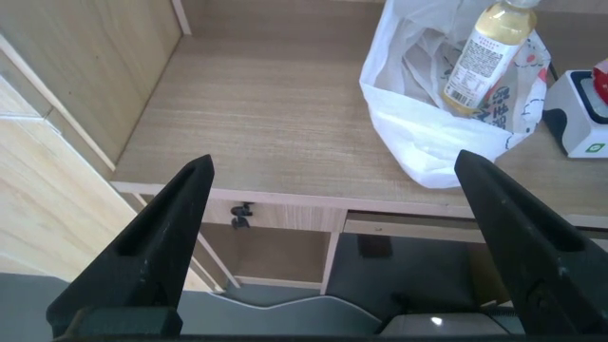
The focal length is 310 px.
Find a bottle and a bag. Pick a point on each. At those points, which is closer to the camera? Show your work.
Bottle: at (505, 25), depth: about 36.0 cm
Bag: at (425, 27), depth: about 52.7 cm
Comparison: 36.0 < 52.7
Answer: bottle
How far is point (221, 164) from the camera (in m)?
0.410
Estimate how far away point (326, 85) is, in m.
0.495
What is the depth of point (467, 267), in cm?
103.4
